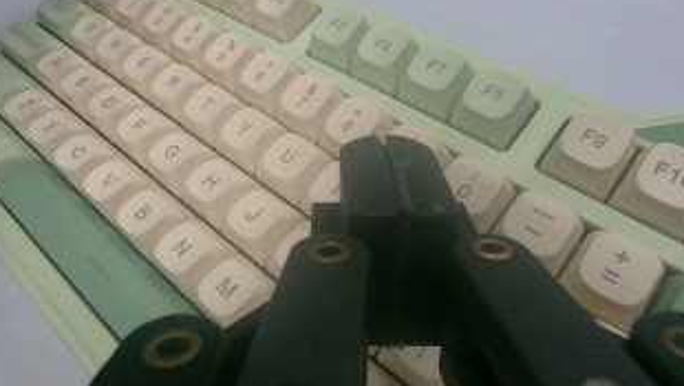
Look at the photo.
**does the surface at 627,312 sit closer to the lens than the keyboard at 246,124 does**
yep

